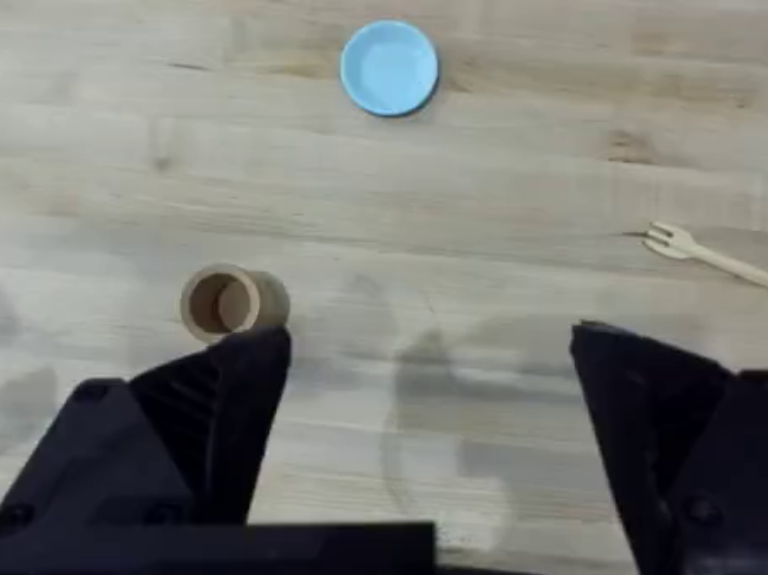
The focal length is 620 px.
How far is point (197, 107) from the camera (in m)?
0.513
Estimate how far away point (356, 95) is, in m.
0.502
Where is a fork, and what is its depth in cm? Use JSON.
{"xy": [668, 240], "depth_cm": 49.9}
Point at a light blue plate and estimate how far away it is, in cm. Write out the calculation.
Location: (390, 56)
Opposite edges: (341, 68), (438, 68)
Apparent size = 438 - 341 = 97 px
True size ≈ 7.8 cm
Distance = focal length × true size / apparent size = 620 × 7.8 / 97 = 49.9 cm
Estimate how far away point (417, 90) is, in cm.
50.4
